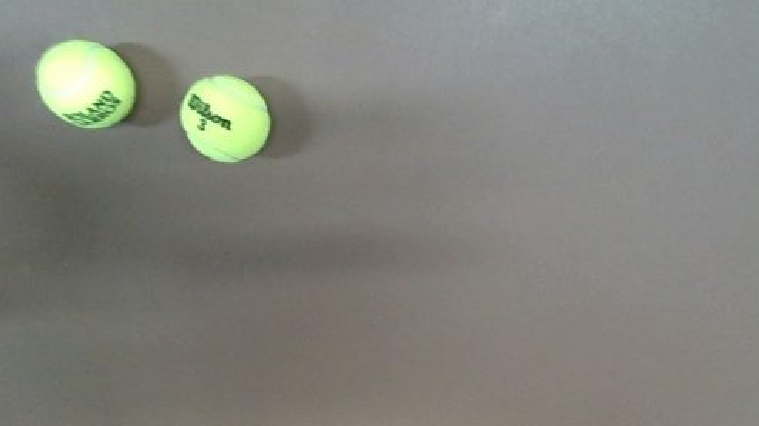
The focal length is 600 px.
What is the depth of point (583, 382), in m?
0.62
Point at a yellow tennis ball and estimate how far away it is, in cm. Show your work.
Pixel: (87, 87)
Endpoints: (85, 40), (85, 127)
Apparent span = 127 - 40 = 87 px
Actual span ≈ 6.6 cm
Distance from the camera = focal length · actual span / apparent span = 600 · 6.6 / 87 = 45.5 cm
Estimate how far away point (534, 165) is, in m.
0.54
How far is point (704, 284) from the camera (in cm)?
57.8
